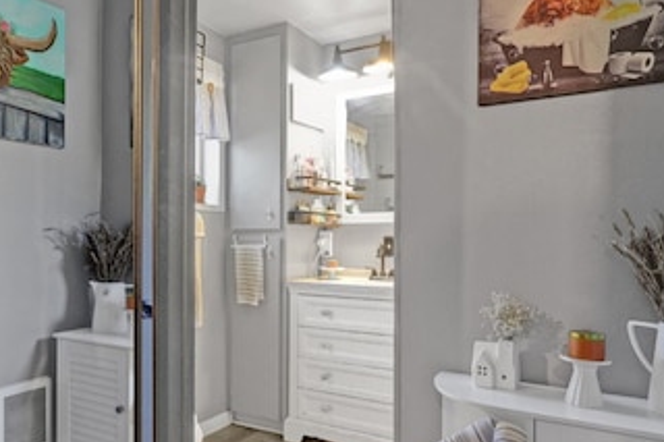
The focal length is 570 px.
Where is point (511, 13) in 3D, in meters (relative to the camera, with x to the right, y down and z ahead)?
(0.48, -0.58, 1.70)

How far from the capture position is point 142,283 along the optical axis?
2.68 feet

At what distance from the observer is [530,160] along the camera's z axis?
168 centimetres

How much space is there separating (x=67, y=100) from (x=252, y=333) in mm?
2984

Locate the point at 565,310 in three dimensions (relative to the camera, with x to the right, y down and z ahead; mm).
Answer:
(602, 241, 1615)

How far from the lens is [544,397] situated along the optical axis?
151 cm

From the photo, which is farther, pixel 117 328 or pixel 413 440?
pixel 413 440

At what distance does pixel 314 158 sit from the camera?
3819 mm

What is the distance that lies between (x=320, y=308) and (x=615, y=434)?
2182mm

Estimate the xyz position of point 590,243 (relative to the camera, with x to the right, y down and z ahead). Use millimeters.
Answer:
(655, 63, 1600)

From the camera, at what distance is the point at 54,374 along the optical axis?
0.72 meters

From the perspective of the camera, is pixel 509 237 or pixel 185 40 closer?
pixel 185 40

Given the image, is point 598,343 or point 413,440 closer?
point 598,343

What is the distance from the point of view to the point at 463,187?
5.73 feet

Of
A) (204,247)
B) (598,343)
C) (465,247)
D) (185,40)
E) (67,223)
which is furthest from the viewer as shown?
(204,247)

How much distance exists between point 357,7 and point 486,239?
2.21 metres

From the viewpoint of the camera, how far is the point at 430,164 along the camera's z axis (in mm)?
1781

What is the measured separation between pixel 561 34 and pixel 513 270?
0.65 metres

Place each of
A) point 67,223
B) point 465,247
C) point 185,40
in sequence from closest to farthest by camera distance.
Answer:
point 67,223
point 185,40
point 465,247

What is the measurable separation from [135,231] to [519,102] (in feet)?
4.05

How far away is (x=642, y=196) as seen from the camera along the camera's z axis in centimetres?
157

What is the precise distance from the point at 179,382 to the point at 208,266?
269cm

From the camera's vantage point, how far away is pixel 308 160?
376 centimetres
